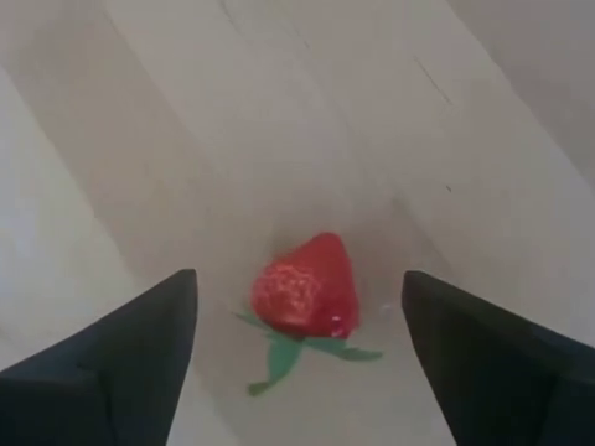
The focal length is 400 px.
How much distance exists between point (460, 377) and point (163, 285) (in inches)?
2.59

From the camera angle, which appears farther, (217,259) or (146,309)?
(217,259)

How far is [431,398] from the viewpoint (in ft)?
0.438

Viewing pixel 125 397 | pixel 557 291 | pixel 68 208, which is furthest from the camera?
pixel 68 208

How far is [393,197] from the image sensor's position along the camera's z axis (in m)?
0.134

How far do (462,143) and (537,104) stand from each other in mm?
24

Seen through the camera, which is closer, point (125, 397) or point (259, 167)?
point (125, 397)

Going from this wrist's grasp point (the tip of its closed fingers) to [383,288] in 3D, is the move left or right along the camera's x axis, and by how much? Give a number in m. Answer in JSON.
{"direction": "right", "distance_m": 0.024}

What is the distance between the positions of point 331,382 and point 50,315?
0.109 metres

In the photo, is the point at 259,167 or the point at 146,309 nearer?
the point at 146,309

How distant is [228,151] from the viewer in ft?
0.464

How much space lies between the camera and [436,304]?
0.300 ft

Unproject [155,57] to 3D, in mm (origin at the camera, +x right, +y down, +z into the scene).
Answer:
(-51, -60, 144)

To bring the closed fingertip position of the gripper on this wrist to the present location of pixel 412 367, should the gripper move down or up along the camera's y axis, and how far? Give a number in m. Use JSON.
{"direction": "down", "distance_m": 0.028}

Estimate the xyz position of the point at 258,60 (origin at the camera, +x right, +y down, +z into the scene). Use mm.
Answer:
(-14, -56, 139)

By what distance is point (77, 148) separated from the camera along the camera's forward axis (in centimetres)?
14.9

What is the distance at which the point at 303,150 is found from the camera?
138 mm

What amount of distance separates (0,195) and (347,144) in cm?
13.6

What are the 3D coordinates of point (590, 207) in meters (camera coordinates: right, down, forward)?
(0.088, -0.005, 0.127)

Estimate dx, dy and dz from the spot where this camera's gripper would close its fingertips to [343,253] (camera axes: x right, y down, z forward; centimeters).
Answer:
(1.0, -0.9, 1.7)

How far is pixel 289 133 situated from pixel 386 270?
0.056 m

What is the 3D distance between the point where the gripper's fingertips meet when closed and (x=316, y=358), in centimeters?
3.9

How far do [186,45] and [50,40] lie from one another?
5.6 centimetres

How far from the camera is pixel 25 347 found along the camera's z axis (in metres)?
0.153

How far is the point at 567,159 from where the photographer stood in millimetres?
128

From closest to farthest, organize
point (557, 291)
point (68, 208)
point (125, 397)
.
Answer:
point (125, 397), point (557, 291), point (68, 208)

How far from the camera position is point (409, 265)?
0.439 ft
